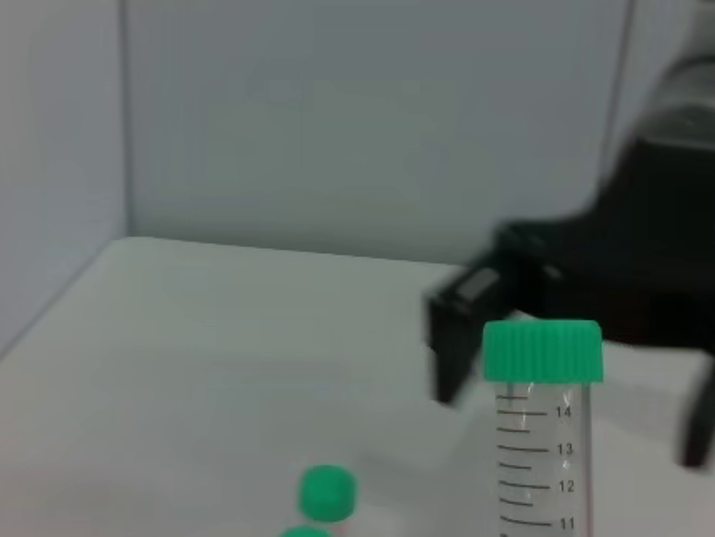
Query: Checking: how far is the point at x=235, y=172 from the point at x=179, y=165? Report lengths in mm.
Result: About 48 mm
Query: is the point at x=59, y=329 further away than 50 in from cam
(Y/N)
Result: N
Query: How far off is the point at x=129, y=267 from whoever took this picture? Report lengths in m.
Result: About 0.784 m
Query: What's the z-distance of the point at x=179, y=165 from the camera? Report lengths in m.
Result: About 0.827 m
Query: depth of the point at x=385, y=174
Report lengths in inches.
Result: About 31.8 in
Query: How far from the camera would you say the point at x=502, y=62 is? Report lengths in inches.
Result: About 29.9 in
